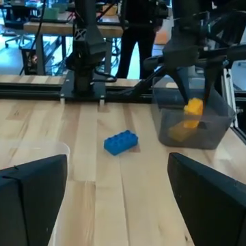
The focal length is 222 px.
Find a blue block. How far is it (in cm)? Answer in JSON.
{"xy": [120, 142], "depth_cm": 43.8}
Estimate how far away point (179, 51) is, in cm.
34.3
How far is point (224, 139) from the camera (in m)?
0.49
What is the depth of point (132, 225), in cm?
30.3
